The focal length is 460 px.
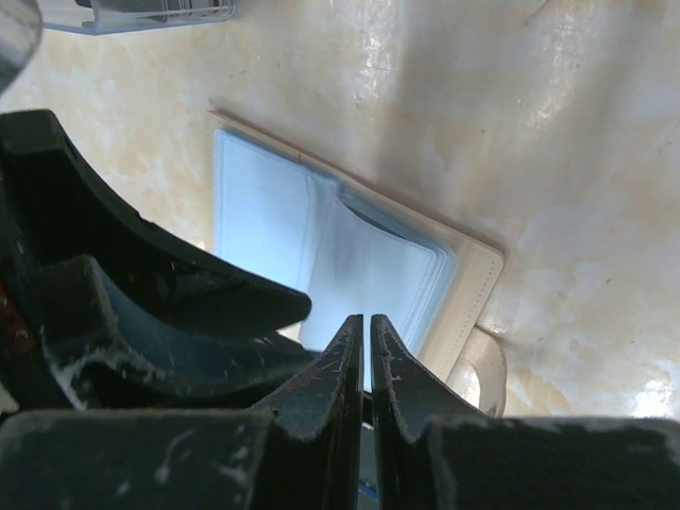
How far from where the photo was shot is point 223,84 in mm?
222

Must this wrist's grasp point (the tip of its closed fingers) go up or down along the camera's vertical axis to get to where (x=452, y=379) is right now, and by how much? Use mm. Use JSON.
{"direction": "down", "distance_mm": 40}

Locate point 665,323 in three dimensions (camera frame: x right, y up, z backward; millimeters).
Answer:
(115, -24, -152)

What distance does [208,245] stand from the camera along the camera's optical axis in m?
0.289

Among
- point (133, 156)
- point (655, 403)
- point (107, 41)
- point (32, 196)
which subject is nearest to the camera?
point (32, 196)

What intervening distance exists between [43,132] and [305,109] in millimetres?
106

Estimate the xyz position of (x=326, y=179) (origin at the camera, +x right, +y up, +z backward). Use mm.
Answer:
(-5, 34, -206)

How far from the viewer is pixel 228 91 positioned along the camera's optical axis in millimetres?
222

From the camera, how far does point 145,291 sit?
0.509 feet

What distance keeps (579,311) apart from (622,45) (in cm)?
9.4

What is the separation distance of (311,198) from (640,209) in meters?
0.132

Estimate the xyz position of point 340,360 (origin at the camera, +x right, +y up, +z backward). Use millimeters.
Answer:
(0, -23, -101)

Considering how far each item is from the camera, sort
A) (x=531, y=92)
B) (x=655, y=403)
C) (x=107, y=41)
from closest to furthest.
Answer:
(x=531, y=92) < (x=655, y=403) < (x=107, y=41)

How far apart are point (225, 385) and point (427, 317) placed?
4.24 inches

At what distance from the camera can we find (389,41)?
6.54 inches

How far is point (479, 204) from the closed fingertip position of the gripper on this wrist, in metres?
0.066

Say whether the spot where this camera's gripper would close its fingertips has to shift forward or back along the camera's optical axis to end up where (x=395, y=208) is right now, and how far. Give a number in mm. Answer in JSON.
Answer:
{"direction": "forward", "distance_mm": 48}

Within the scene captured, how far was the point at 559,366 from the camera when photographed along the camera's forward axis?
0.604 feet

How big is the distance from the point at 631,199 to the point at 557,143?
0.030 m

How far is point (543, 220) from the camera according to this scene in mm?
161

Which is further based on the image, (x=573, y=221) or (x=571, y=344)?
(x=571, y=344)

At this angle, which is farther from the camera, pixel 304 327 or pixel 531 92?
pixel 304 327

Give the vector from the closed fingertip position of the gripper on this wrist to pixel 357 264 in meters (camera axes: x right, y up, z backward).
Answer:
(-0.001, 0.017, -0.065)

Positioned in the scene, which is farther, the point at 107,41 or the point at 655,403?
the point at 107,41

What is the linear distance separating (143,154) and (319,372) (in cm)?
23.5

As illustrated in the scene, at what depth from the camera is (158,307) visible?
16.2 centimetres

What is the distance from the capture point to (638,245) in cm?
14.6
